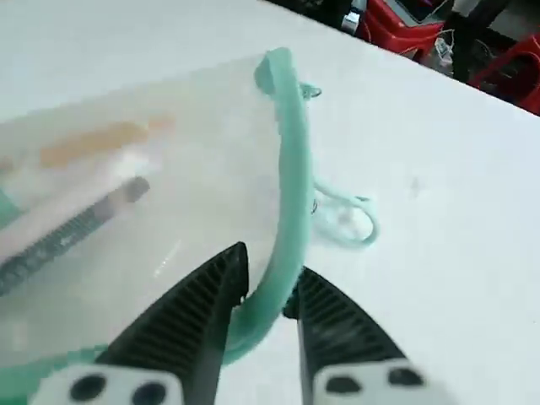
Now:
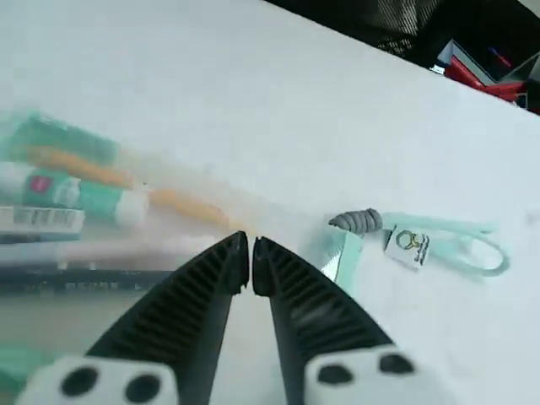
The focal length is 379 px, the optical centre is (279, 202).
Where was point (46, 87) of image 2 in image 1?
out of view
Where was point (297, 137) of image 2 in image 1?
[169, 66]
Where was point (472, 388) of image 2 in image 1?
hidden
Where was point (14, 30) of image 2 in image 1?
out of view
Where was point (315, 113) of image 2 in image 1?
[192, 32]
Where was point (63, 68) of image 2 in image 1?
out of view
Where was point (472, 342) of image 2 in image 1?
[343, 278]
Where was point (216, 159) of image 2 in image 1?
[63, 100]
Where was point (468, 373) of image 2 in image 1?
hidden
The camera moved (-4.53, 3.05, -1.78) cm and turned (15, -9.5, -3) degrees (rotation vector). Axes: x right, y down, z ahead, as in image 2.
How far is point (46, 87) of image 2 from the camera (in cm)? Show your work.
In image 1: out of view, so can't triangulate
Depth ≈ 29.2 cm
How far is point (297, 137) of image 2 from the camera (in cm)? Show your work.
In image 1: (169, 66)
Lens distortion: small
Corrected for the turn = (169, 66) rotated by (-15, 9.5, 3) degrees = (243, 170)
Disparity in x = 243 − 297 = -54 px
Pixels from centre = 243 − 279 = -36 px
Depth = (focal length × move right − pixels from centre × move ahead) / disparity = (379 × (-4.53) − (-36) × (-1.78)) / (-54) = (-1716.87 − 64.08) / (-54) = -1780.95 / (-54) = 33.0 cm
